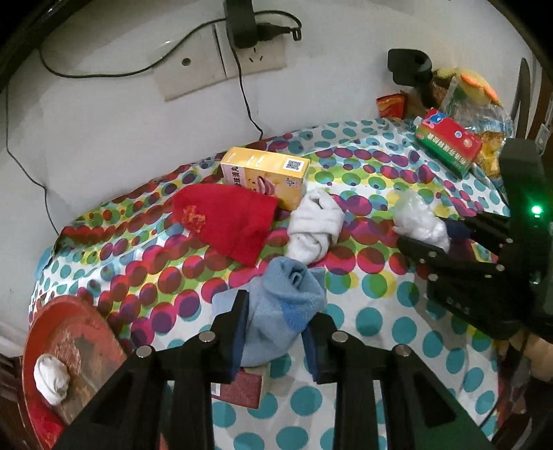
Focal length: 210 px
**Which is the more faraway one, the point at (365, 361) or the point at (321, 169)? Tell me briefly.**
The point at (321, 169) sits farther back.

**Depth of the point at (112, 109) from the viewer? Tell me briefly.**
Estimated at 177 millimetres.

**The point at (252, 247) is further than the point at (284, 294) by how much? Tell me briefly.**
102 millimetres farther.

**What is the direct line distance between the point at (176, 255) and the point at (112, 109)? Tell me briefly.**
Around 216 millimetres, point to point.

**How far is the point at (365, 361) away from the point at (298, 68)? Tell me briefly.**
It's about 334 millimetres.

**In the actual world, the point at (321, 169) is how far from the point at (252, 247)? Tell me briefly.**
Best guess: 143 millimetres.

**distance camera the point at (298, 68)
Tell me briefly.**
About 231 millimetres from the camera.

